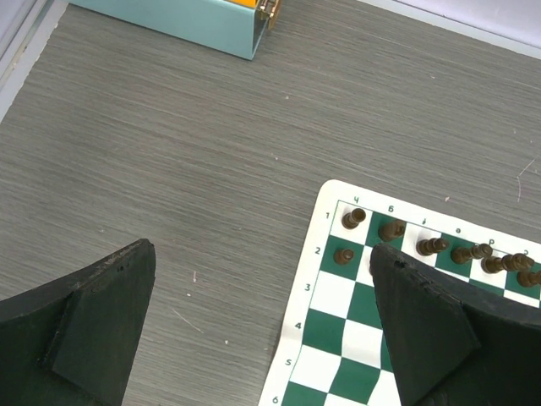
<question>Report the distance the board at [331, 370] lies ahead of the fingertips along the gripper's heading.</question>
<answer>1.6 centimetres</answer>
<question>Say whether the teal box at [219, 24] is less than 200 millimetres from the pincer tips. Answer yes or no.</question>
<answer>No</answer>
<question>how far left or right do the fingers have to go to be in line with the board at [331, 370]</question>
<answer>6.2 centimetres to the right</answer>
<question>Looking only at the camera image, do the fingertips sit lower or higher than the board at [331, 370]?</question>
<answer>Higher</answer>
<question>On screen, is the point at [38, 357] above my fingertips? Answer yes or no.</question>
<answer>No</answer>
